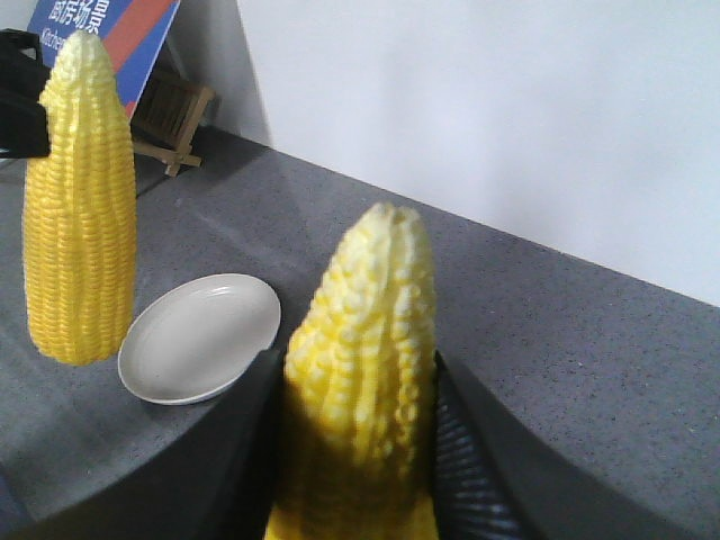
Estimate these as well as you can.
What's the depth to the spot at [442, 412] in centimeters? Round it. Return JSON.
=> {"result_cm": 10}
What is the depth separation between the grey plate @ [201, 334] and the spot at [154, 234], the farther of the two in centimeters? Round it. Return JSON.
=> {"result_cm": 20}
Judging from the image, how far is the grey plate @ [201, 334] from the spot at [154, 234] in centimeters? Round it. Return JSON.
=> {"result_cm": 28}
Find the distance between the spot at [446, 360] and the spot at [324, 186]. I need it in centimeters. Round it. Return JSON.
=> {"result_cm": 81}
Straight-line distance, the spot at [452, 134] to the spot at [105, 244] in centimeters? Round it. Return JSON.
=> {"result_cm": 50}
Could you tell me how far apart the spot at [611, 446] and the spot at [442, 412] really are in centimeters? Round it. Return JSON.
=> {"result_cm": 46}
